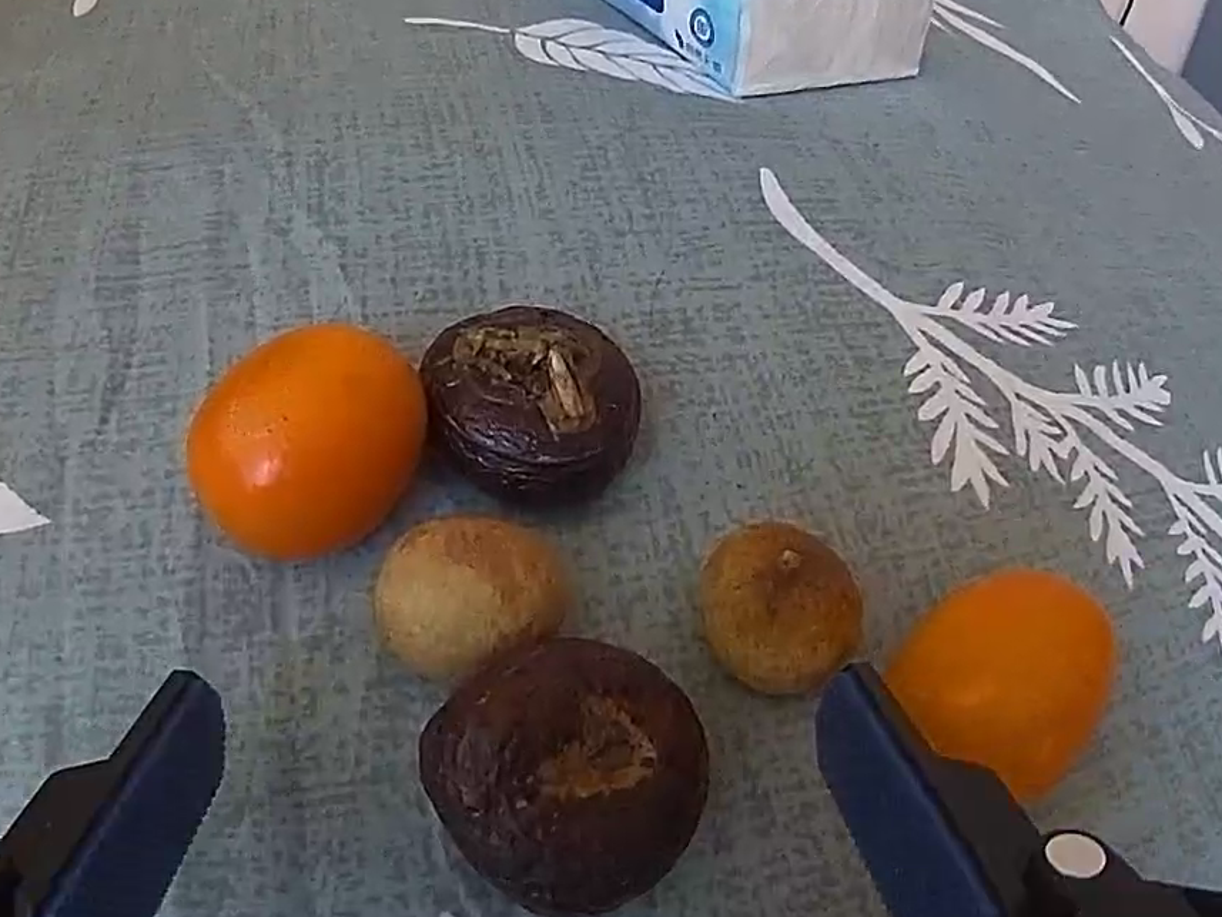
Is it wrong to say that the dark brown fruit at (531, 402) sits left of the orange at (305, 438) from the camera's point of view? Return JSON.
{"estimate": "yes"}
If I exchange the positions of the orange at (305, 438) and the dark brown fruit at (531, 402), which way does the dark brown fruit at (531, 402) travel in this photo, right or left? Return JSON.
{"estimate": "left"}
